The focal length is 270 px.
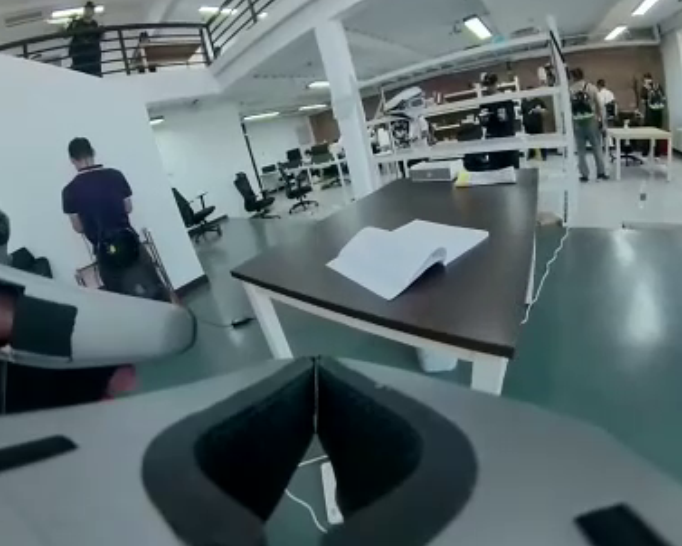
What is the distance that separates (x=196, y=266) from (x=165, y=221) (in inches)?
22.80

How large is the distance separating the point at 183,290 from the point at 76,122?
185.3cm

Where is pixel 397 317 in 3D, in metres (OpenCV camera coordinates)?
(0.104, 0.084, 0.512)

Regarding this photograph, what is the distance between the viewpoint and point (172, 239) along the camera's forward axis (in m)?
2.350

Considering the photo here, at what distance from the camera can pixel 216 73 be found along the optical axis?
359.1 cm

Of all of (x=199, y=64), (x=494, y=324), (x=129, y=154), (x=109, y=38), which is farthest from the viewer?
(x=199, y=64)

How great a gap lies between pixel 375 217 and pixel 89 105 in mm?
2551

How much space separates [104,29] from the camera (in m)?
2.175

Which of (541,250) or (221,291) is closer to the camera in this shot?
(541,250)

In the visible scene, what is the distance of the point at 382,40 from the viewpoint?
3.738m

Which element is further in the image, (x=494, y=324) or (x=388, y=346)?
(x=388, y=346)

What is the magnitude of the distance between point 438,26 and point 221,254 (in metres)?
5.194

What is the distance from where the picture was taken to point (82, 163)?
1.292m

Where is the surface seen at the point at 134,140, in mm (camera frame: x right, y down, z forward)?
(-1880, -1158, 1888)

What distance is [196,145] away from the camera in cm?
449.7

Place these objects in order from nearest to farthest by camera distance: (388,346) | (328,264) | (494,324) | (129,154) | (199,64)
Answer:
(494,324) < (328,264) < (388,346) < (129,154) < (199,64)

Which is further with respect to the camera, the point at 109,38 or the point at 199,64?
the point at 199,64

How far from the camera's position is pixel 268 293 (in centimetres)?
81.8

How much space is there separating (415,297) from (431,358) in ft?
2.771

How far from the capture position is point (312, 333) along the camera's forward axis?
1822 millimetres

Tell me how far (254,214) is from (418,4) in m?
4.887

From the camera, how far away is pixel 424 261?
583 mm

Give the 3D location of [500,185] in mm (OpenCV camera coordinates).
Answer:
(684, -351, 1042)
